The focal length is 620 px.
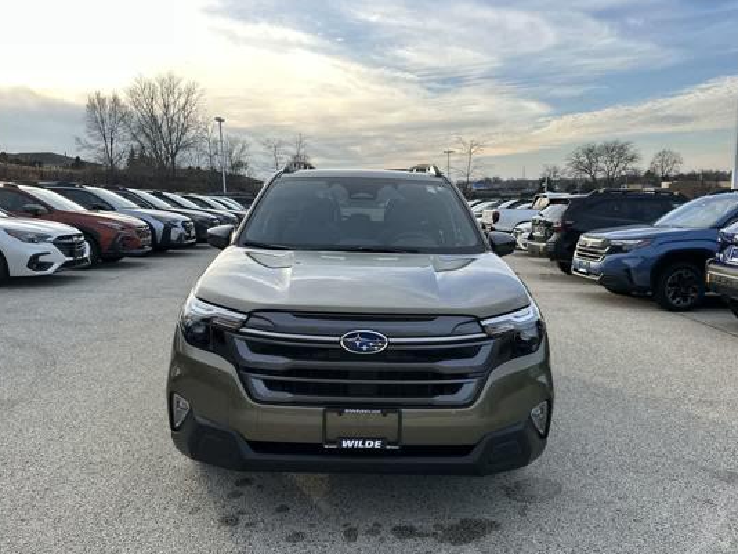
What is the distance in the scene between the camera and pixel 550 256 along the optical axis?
1282cm

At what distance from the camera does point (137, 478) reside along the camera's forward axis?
11.3 ft

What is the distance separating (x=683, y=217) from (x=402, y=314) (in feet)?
28.8

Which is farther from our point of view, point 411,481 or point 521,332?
point 411,481

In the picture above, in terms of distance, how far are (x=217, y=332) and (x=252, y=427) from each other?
48 cm

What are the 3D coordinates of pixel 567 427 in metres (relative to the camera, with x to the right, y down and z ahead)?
(1.40, 1.07, 4.34)

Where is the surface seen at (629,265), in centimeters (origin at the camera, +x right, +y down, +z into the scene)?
(385, -16, 916)

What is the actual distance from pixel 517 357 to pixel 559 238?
405 inches

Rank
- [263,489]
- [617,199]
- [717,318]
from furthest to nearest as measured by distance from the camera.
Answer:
1. [617,199]
2. [717,318]
3. [263,489]

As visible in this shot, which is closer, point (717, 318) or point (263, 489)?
point (263, 489)

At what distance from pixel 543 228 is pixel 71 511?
11891 mm

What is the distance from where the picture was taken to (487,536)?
2956 mm

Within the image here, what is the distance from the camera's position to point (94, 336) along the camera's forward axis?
270 inches

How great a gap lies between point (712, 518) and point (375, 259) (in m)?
2.25

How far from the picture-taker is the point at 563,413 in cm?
463

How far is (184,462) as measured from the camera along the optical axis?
367cm

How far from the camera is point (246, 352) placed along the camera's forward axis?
9.19 feet

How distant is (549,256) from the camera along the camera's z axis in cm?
1291

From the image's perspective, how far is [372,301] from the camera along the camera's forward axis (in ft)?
9.34

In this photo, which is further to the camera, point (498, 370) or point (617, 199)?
point (617, 199)

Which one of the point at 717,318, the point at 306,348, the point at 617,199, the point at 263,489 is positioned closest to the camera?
the point at 306,348

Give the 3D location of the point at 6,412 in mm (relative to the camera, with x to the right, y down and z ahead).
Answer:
(-2668, 996, 4469)

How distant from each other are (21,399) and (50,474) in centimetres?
153
